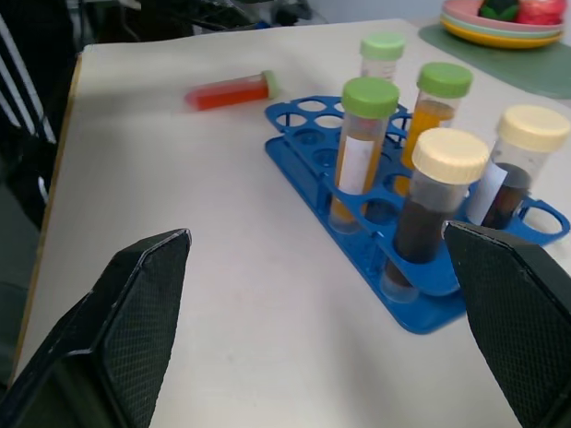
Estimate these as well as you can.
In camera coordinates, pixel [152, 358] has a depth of 0.072m.
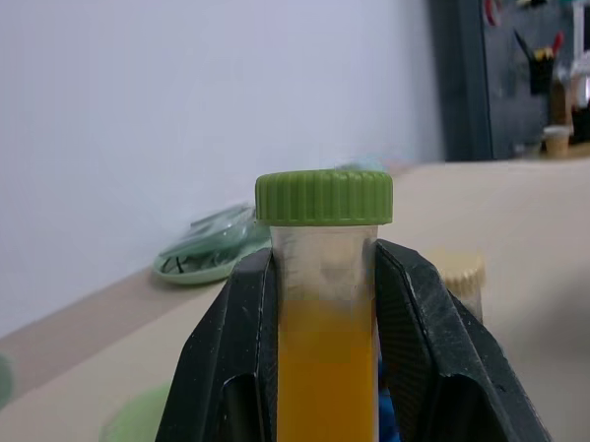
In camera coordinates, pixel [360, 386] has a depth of 0.093m.
